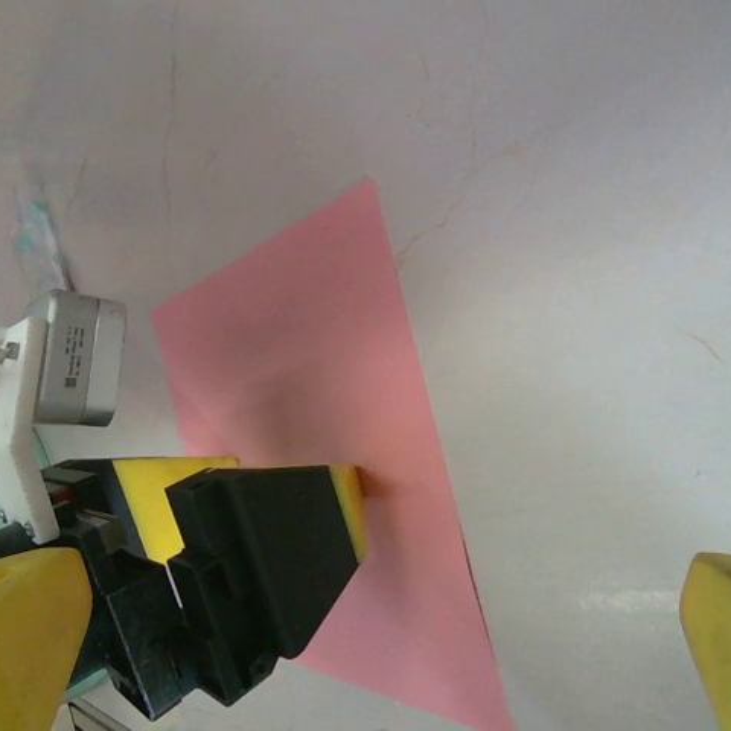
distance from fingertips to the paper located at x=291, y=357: 6.5 inches.
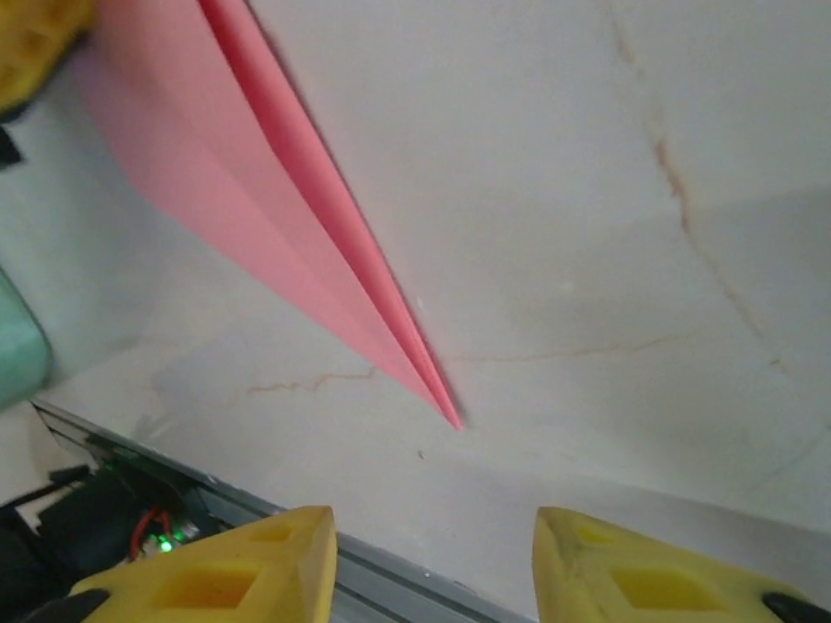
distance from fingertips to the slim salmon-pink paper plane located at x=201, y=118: 4.6 inches.
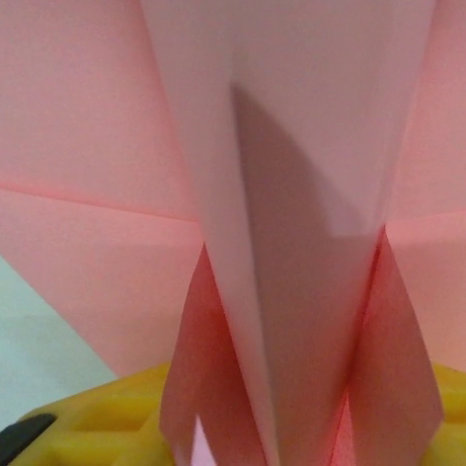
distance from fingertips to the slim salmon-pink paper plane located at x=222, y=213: 1.7 inches.
